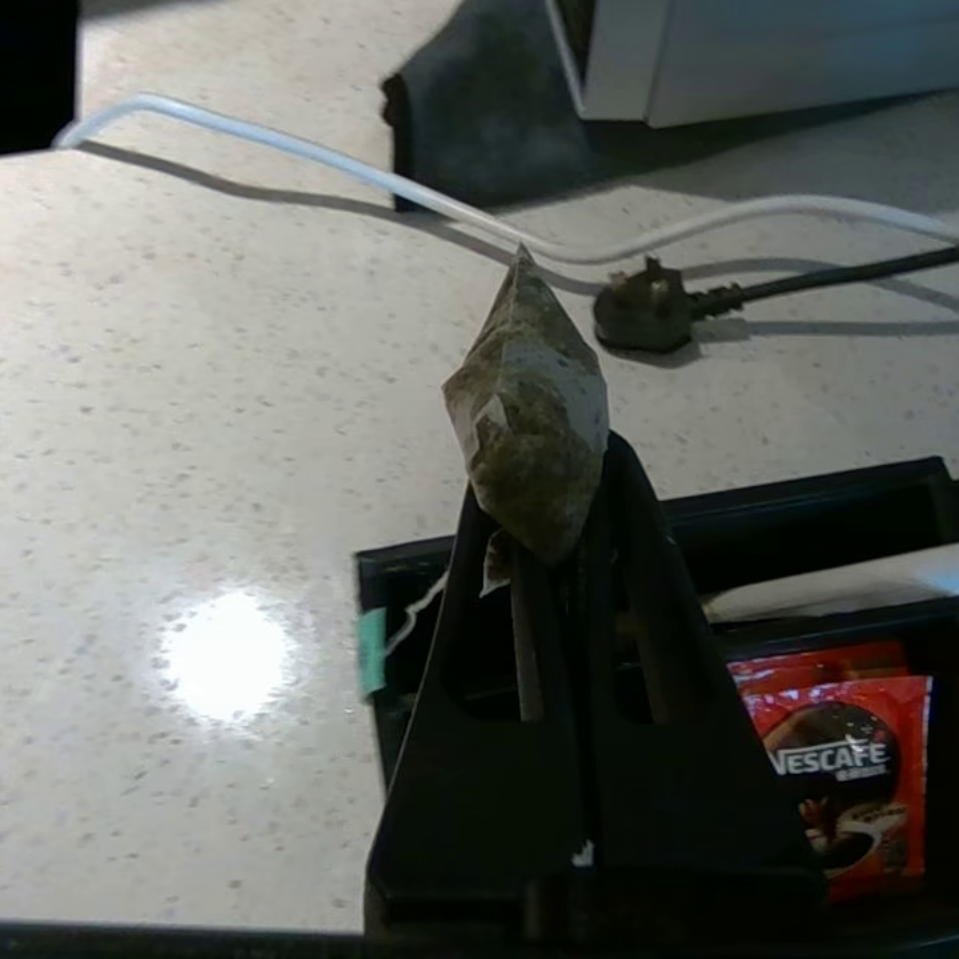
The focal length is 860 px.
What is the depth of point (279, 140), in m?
0.365
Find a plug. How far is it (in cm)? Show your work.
Location: (643, 304)
Edges: (594, 305), (693, 305)
Size in pixels = 693 − 594 = 99 px
Real size ≈ 4.0 cm
Depth = focal length × real size ÷ size in pixels = 860 × 4.0 ÷ 99 = 34.7 cm
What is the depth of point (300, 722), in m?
0.288
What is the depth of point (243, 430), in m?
0.329
